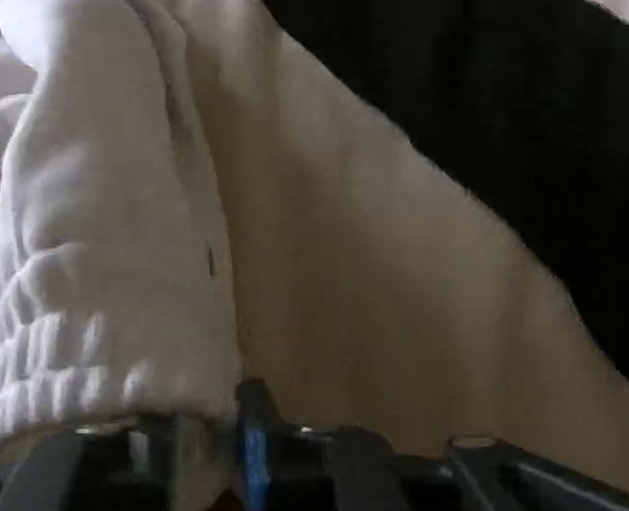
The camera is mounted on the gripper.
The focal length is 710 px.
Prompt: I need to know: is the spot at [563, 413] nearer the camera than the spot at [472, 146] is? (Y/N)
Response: Y

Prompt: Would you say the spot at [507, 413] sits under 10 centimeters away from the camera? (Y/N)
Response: N

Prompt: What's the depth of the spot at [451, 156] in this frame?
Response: 23.1 centimeters, roughly.

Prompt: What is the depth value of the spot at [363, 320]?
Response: Estimated at 22.2 centimeters.

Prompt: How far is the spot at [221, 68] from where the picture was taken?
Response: Close to 30.2 centimeters.

